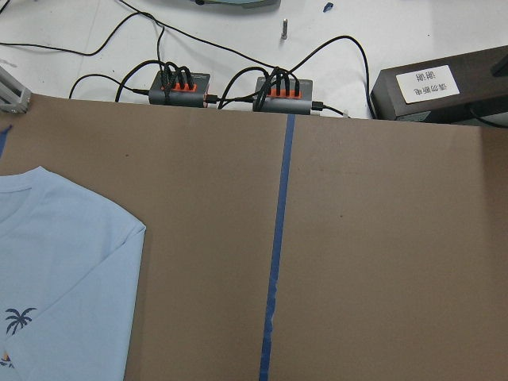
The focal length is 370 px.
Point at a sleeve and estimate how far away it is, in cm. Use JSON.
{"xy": [76, 341], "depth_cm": 43.2}
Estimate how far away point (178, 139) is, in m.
0.501
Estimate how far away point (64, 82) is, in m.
0.660
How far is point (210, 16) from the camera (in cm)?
68.2
